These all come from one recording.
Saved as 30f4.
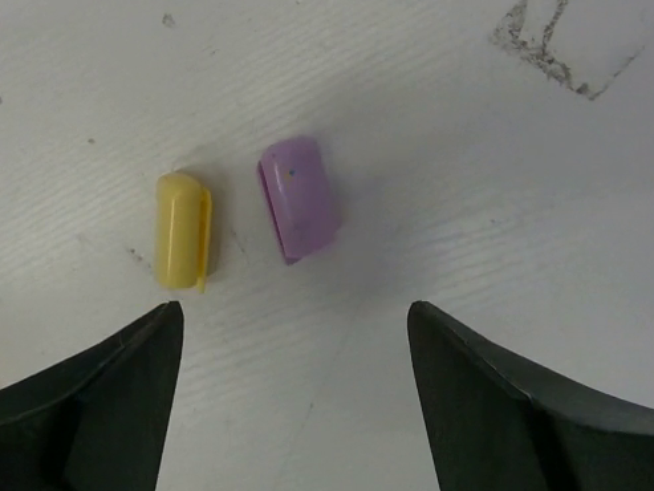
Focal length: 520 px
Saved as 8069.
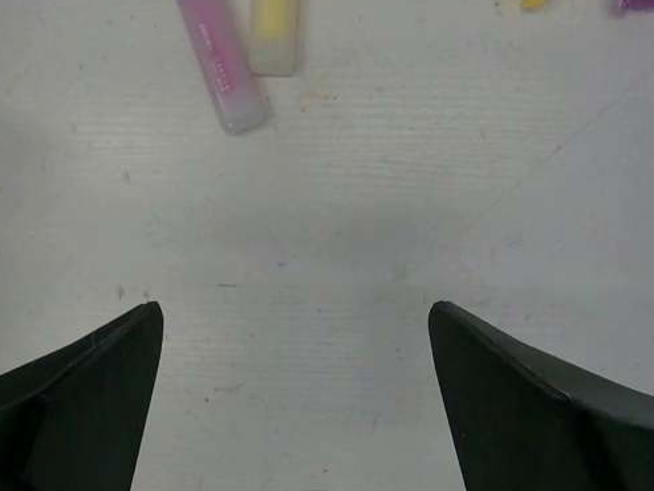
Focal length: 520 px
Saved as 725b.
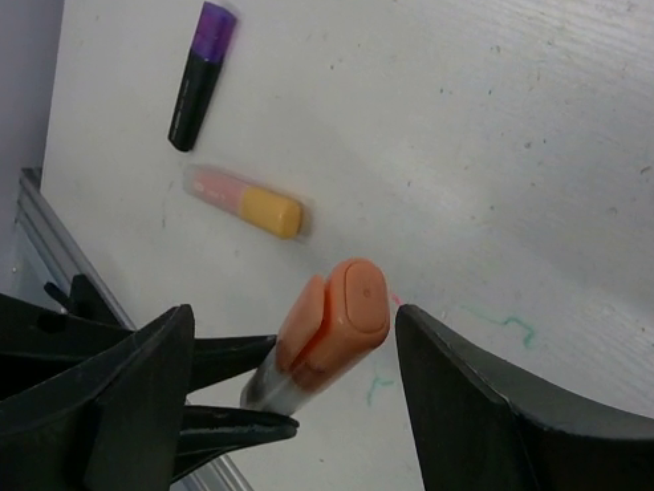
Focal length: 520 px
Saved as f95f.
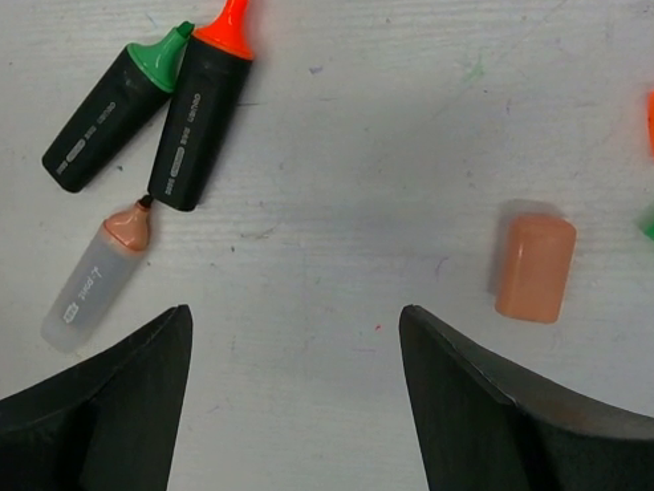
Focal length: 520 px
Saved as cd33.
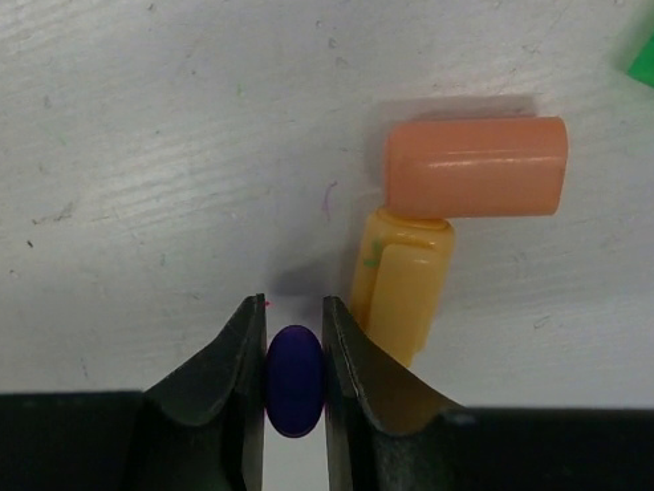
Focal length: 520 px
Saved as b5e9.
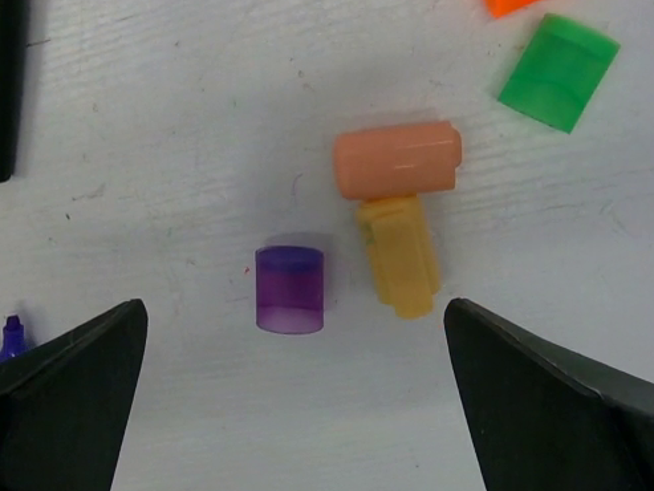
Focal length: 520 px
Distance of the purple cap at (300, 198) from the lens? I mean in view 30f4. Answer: The distance from the camera to the purple cap at (300, 198) comes out to 0.183m.
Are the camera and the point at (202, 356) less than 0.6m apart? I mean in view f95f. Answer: Yes
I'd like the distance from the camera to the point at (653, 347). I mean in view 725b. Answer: Judging by eye, the point at (653, 347) is 0.200m from the camera.
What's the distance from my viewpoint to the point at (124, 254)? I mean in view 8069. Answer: The camera is separated from the point at (124, 254) by 0.287m.
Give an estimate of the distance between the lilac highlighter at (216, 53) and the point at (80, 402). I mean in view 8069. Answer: Between the lilac highlighter at (216, 53) and the point at (80, 402), the distance is 0.205m.
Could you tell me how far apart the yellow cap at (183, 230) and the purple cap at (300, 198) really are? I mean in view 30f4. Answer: The distance separating the yellow cap at (183, 230) and the purple cap at (300, 198) is roughly 0.043m.
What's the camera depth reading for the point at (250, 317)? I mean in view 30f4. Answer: From the lens, the point at (250, 317) is about 0.212m away.
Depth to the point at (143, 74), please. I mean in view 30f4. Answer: The z-distance from the camera to the point at (143, 74) is 0.189m.
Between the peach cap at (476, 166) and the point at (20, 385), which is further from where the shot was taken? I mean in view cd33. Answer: When the point at (20, 385) and the peach cap at (476, 166) are compared by camera distance, the farther is the point at (20, 385).
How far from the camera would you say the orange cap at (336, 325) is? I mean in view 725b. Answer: The depth of the orange cap at (336, 325) is 0.122m.
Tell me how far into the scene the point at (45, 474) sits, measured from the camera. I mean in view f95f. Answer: The range from the camera to the point at (45, 474) is 0.064m.
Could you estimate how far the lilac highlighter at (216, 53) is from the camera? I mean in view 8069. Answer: The distance between the lens and the lilac highlighter at (216, 53) is 0.256m.
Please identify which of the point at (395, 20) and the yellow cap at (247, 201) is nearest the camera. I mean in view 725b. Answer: Between the point at (395, 20) and the yellow cap at (247, 201), the one more in the foreground is the point at (395, 20).
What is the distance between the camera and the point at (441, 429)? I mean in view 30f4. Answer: The distance between the lens and the point at (441, 429) is 0.120m.
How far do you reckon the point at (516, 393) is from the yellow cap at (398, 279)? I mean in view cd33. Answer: distance from the point at (516, 393) to the yellow cap at (398, 279) is roughly 0.067m
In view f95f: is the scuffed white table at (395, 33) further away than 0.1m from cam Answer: Yes
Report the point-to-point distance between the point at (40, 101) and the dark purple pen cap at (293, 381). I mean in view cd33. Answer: The actual distance between the point at (40, 101) and the dark purple pen cap at (293, 381) is close to 0.100m.
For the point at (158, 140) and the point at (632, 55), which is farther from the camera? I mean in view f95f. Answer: Of the two, the point at (158, 140) and the point at (632, 55), the farther is the point at (158, 140).
